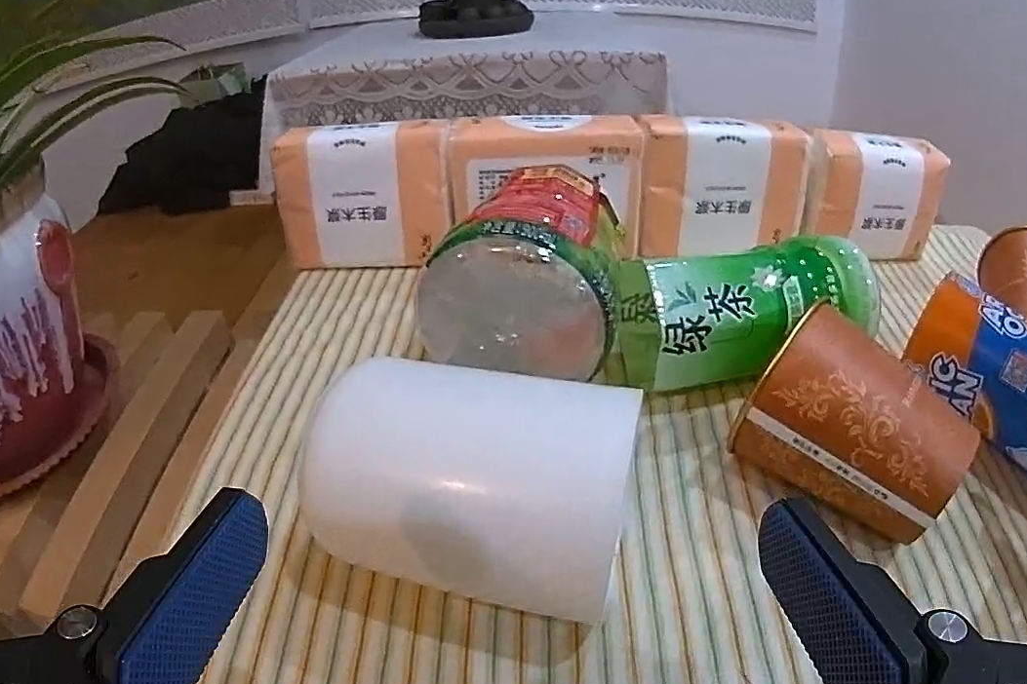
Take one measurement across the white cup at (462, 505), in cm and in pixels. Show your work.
Physical size ≈ 6.7 cm
Edges: (451, 592), (480, 370)
Apparent size = sqrt((480 - 451)^2 + (592 - 370)^2) = 224 px
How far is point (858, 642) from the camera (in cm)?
6.7
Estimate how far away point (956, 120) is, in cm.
102.3
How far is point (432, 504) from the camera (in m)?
0.154
